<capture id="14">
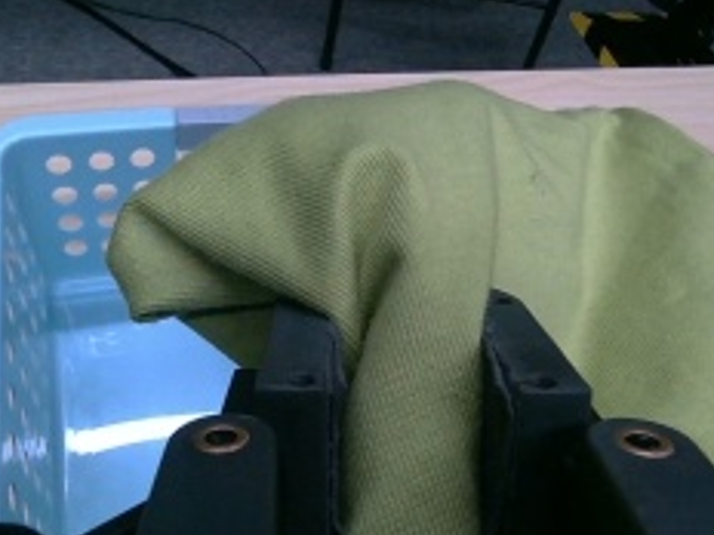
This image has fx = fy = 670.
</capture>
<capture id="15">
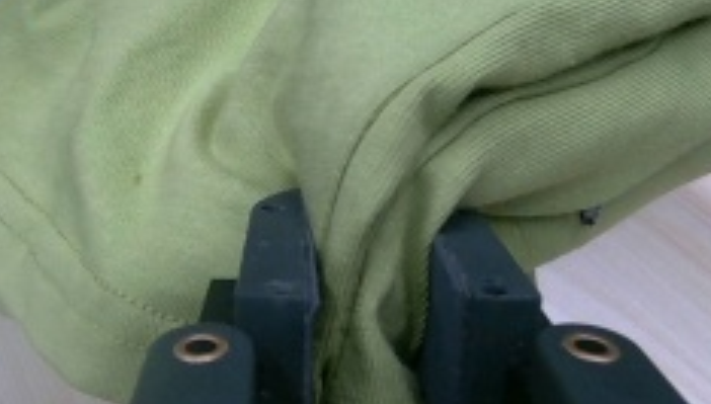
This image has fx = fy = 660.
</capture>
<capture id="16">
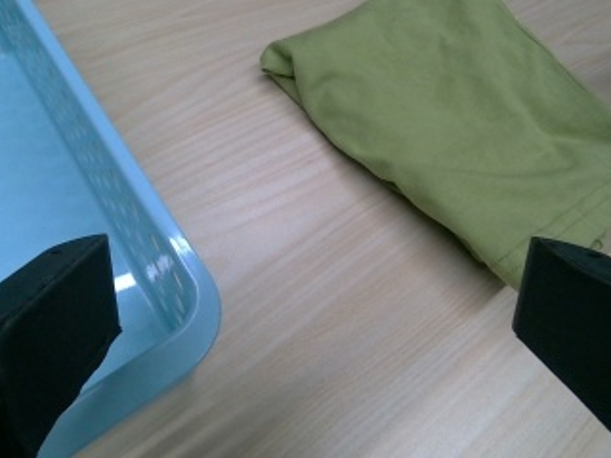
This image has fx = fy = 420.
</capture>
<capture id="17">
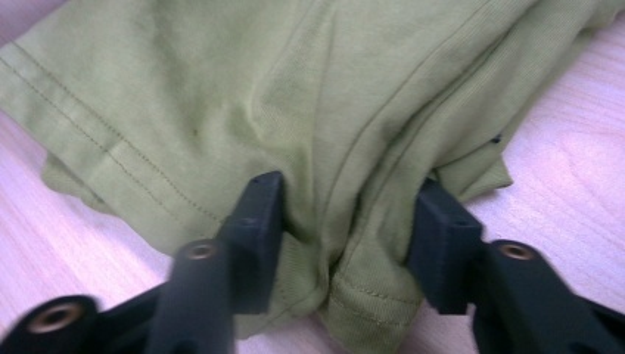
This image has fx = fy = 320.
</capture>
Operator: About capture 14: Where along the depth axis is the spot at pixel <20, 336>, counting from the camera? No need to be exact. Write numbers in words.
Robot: twenty-two centimetres
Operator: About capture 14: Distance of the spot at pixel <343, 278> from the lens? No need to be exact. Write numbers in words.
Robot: nine centimetres
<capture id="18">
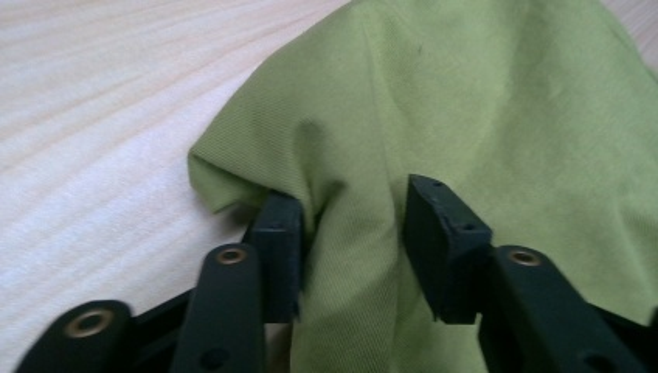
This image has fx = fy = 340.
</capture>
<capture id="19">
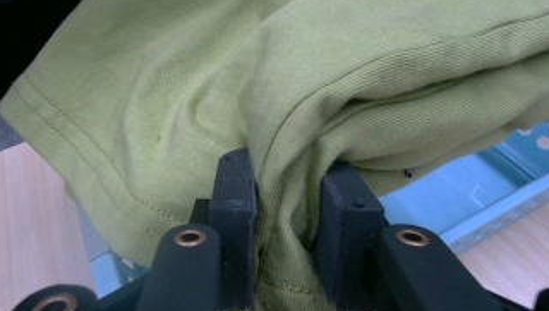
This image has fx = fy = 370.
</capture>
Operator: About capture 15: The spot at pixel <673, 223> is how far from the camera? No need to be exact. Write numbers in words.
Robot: thirty-one centimetres
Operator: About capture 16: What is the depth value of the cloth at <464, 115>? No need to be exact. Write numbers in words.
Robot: twenty-seven centimetres
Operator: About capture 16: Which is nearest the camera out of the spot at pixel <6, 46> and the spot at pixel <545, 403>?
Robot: the spot at pixel <545, 403>
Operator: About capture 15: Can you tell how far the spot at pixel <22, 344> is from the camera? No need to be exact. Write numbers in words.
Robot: twenty-seven centimetres
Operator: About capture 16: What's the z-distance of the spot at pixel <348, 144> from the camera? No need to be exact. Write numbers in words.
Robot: twenty-five centimetres
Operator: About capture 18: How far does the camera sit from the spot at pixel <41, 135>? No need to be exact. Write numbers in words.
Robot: ten centimetres
